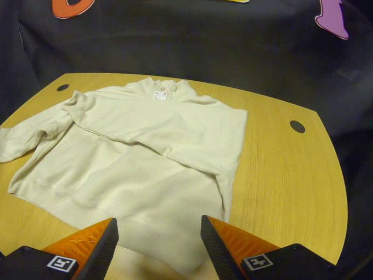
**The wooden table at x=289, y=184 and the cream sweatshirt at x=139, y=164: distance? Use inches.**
13 inches

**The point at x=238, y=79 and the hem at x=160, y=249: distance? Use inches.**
24 inches

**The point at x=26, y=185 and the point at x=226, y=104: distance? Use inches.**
22 inches

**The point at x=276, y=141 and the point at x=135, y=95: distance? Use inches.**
17 inches

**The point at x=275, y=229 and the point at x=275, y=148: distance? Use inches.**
9 inches

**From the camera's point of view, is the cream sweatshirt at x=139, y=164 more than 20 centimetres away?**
yes

